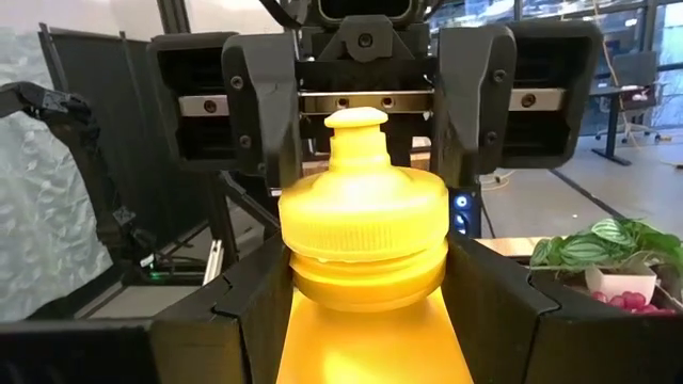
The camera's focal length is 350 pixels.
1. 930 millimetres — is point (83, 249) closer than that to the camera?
Nope.
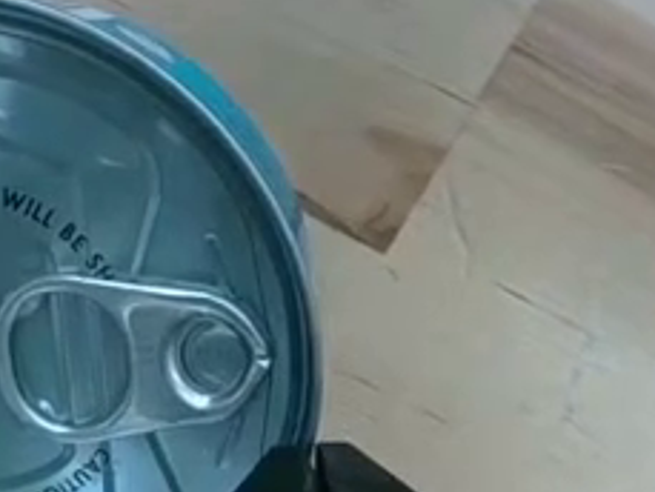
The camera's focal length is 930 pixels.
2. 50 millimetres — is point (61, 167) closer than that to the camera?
Nope.
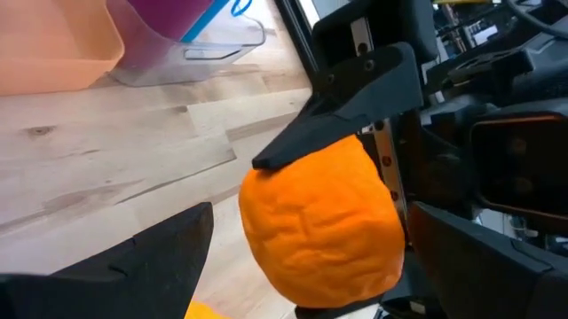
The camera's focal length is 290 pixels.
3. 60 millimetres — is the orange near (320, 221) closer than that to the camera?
Nope.
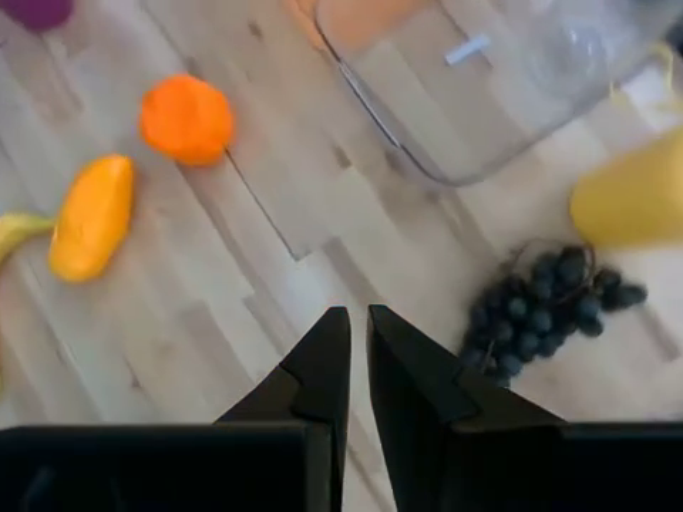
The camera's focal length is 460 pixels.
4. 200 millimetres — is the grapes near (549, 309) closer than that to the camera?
Nope.
